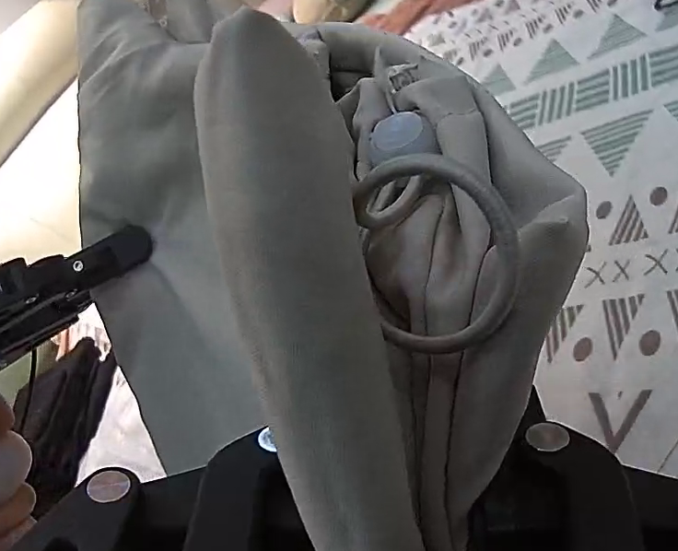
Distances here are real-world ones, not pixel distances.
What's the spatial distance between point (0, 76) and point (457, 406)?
173.7 centimetres

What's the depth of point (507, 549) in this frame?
7.4 centimetres

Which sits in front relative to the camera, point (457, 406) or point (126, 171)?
point (457, 406)

